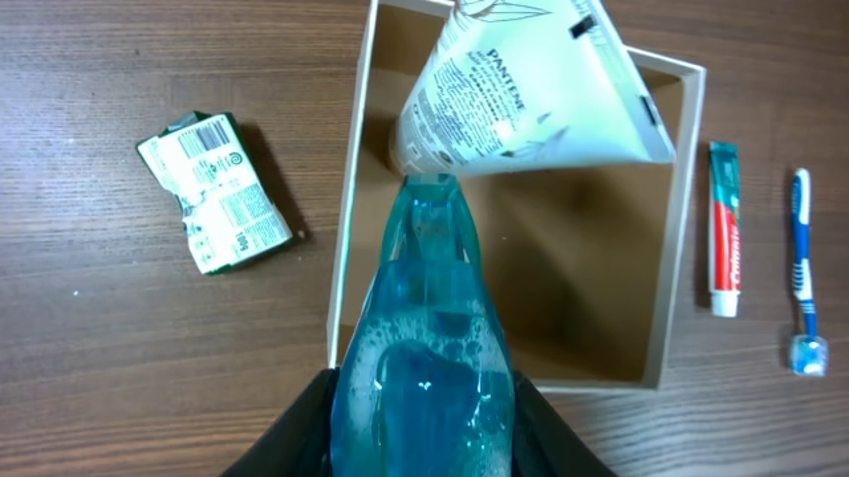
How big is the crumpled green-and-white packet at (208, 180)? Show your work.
Physical span: about 9.0 cm
Endpoints: (179, 123), (249, 258)
Apparent span = sqrt((249 - 179)^2 + (258 - 123)^2) = 152 px
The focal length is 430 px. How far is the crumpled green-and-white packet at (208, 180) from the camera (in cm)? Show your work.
Distance = focal length * physical span / apparent span = 430 * 9.0 / 152 = 25.5 cm
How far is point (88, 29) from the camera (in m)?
0.260
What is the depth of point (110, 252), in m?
0.269
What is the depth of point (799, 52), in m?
0.373
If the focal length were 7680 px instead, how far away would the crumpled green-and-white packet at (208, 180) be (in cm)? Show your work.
Distance = focal length * physical span / apparent span = 7680 * 9.0 / 152 = 454.7 cm
